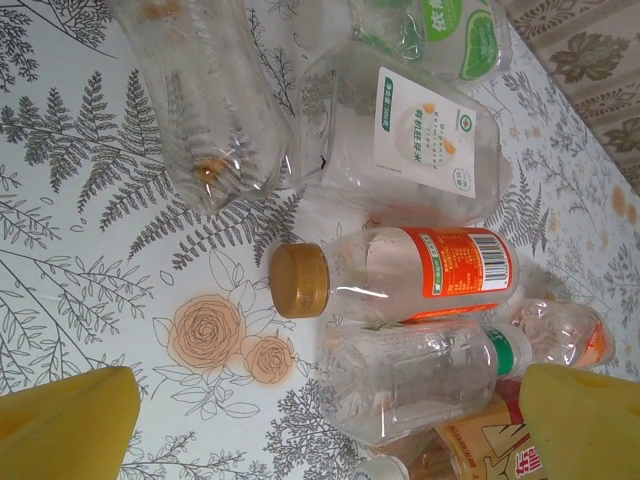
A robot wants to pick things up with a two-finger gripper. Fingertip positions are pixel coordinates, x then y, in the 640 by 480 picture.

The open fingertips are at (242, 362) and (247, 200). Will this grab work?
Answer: No

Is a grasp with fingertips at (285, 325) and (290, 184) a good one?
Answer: No

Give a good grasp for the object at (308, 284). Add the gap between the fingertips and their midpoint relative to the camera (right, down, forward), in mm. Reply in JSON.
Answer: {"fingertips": [[286, 358], [289, 205]], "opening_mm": 86, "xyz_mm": [-20, 22, 220]}

